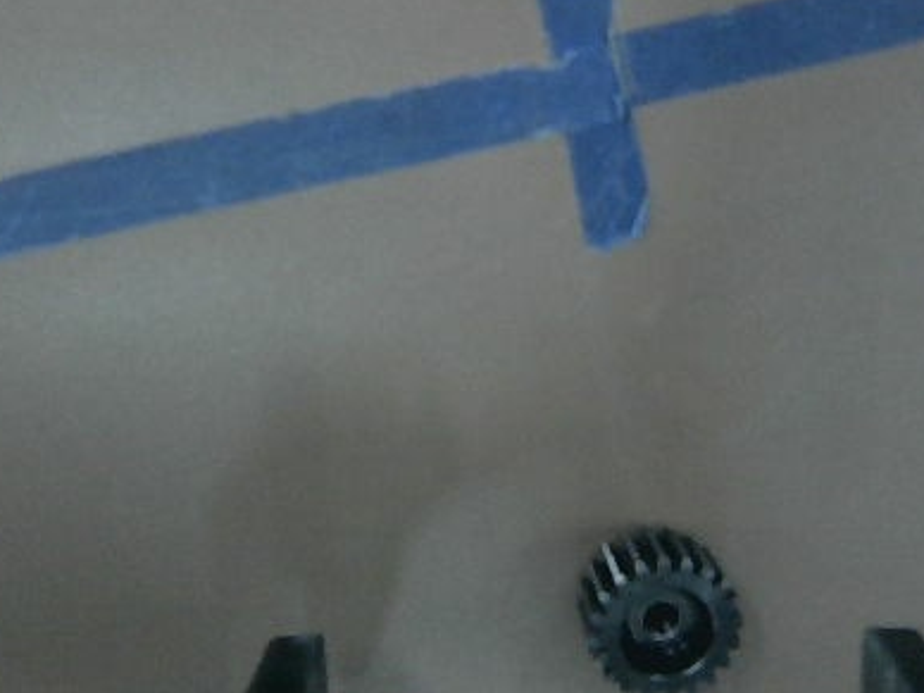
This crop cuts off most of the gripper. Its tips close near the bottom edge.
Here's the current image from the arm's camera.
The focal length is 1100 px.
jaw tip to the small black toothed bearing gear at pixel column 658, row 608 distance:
1.5 centimeters.
